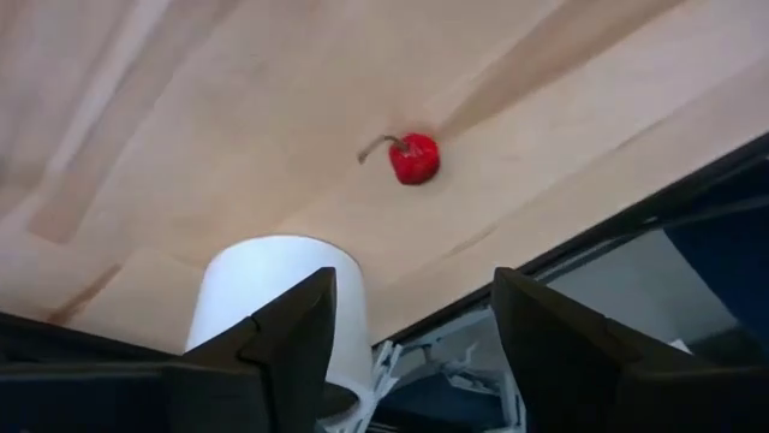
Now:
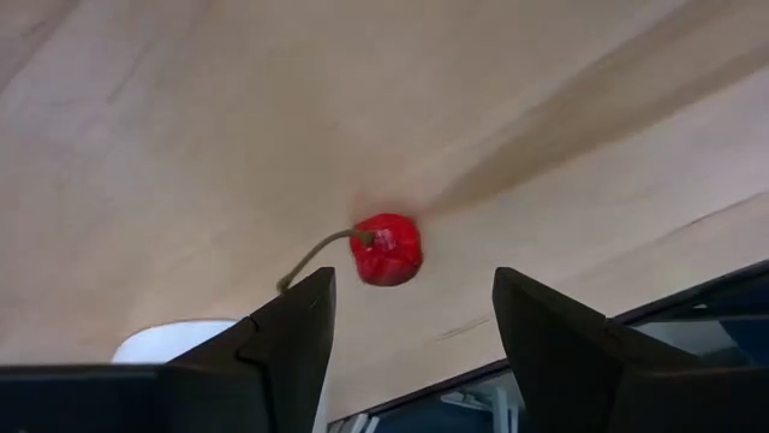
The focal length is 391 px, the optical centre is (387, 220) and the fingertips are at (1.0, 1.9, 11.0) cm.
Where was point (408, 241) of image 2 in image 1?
[430, 150]
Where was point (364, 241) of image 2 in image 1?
[401, 147]
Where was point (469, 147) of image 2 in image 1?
[469, 80]
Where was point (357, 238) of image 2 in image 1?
[397, 145]
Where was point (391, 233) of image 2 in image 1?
[417, 144]
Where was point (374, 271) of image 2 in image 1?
[407, 171]
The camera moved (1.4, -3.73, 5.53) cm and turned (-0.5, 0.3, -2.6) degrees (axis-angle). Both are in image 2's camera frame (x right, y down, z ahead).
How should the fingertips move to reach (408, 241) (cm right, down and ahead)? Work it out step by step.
In image 1: (430, 150)
Lens distortion: small
Without the rotation = (430, 150) rotated by (0.5, -0.3, 2.6) degrees = (431, 148)
Disparity in y = 148 - 241 = -93 px
Pixels from centre = 148 - 220 = -72 px
Depth = (focal length × move down - pixels from centre × move ahead) / disparity = (391 × (-3.73) - (-72) × 5.53) / (-93) = (-1458.43 - (-398.16)) / (-93) = -1060.27 / (-93) = 11.4 cm
Right of the camera = (x - centre x) × depth / focal length = (408 - 387) × 11.4 / 391 = 0.6 cm
Down from the camera = (y - centre y) × depth / focal length = (241 - 220) × 11.4 / 391 = 0.6 cm
From the fingertips = (right, down, depth) - fingertips = (0.6, 0.6, 11.4) - (1.0, 1.9, 11.0) = (-0.4, -1.3, 0.4) cm
Is that point where the fingertips would close? maybe
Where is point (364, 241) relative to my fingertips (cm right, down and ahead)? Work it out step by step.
In image 1: (401, 147)
Lens distortion: small
Without the rotation = (401, 147) rotated by (0.5, -0.3, 2.6) degrees = (402, 144)
Disparity in y = 144 - 241 = -97 px
Pixels from centre = 144 - 220 = -76 px
Depth = (focal length × move down - pixels from centre × move ahead) / disparity = (391 × (-3.73) - (-76) × 5.53) / (-97) = (-1458.43 - (-420.28)) / (-97) = -1038.15 / (-97) = 10.7 cm
Right of the camera = (x - centre x) × depth / focal length = (364 - 387) × 10.7 / 391 = -0.6 cm
Down from the camera = (y - centre y) × depth / focal length = (241 - 220) × 10.7 / 391 = 0.6 cm
From the fingertips = (right, down, depth) - fingertips = (-0.6, 0.6, 10.7) - (1.0, 1.9, 11.0) = (-1.6, -1.3, -0.3) cm
Is that point where the fingertips would close? maybe
